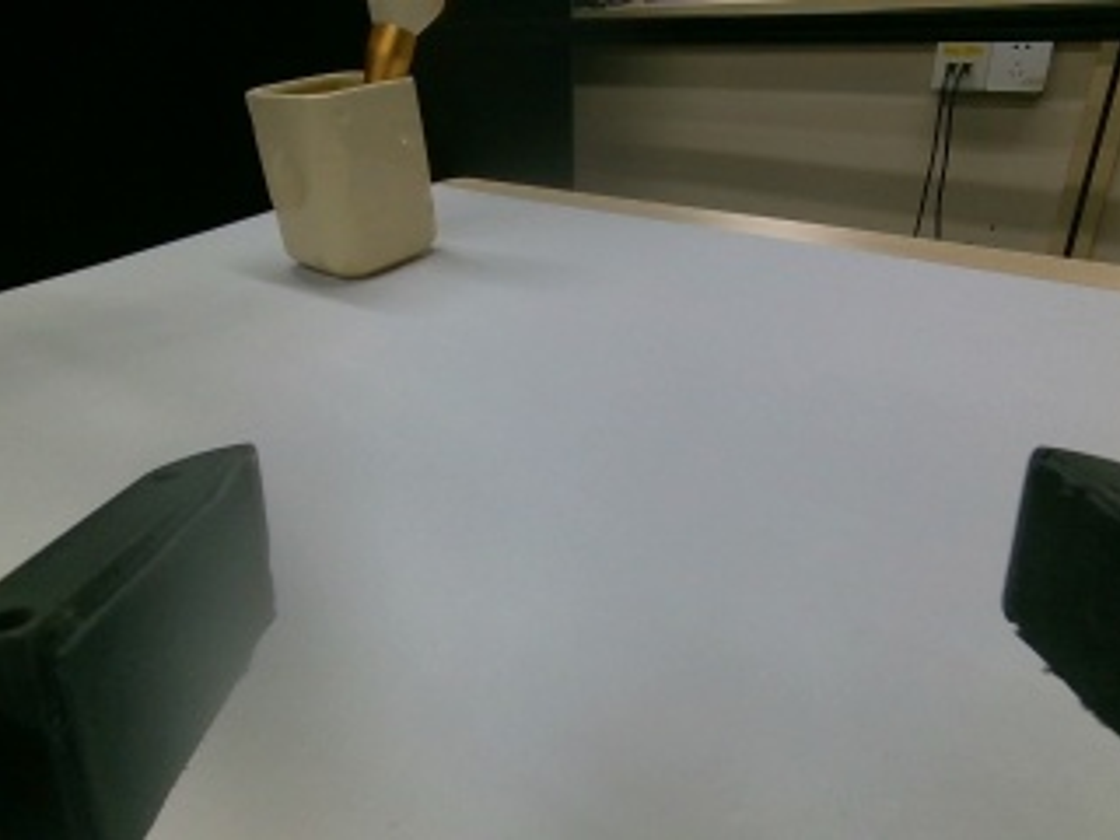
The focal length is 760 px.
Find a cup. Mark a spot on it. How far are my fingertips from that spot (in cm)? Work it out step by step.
Where the fingertips would meet: pixel (625, 463), depth ≈ 11.2 cm
Cup: pixel (341, 173), depth ≈ 43.3 cm
Forward = object depth - fingertip depth = 43.3 - 11.2 = 32.1 cm
Right of the fingertips ≈ -13.7 cm
Down from the fingertips ≈ -14.7 cm
Total distance = sqrt(forward^2 + right^2 + down^2) = sqrt(32.1^2 + (-13.7)^2 + (-14.7)^2) = 37.9 cm
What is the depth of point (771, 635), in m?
0.20
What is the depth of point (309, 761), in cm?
18.1
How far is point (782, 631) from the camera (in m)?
0.20
